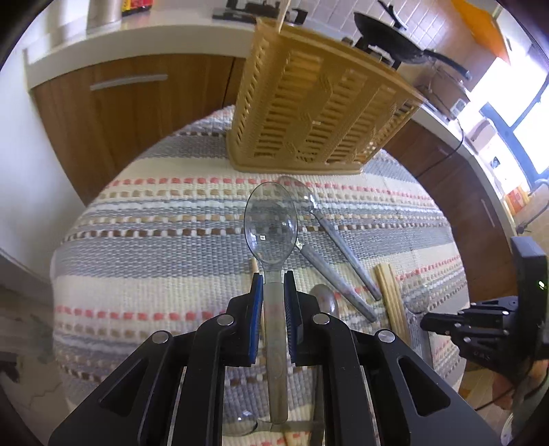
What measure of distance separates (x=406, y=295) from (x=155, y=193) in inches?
11.61

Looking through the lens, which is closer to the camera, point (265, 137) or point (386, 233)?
point (265, 137)

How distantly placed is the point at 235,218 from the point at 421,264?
0.256 meters

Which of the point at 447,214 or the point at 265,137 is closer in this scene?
the point at 265,137

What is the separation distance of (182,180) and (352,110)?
0.563ft

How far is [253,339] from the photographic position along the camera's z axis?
0.238 feet

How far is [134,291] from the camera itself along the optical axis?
0.435 ft

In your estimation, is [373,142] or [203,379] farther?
[373,142]

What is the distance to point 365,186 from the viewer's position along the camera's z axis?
268 mm

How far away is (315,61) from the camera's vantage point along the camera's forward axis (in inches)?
4.32

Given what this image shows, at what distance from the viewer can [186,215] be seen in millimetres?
174

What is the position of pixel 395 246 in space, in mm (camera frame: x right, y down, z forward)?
(155, 24, 238)

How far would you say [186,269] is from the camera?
15.4cm

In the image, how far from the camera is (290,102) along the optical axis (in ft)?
0.476

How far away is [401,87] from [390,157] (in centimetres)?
22.1

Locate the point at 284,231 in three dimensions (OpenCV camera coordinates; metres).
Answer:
(0.008, 0.003, 0.159)

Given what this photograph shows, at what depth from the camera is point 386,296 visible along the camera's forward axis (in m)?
0.197
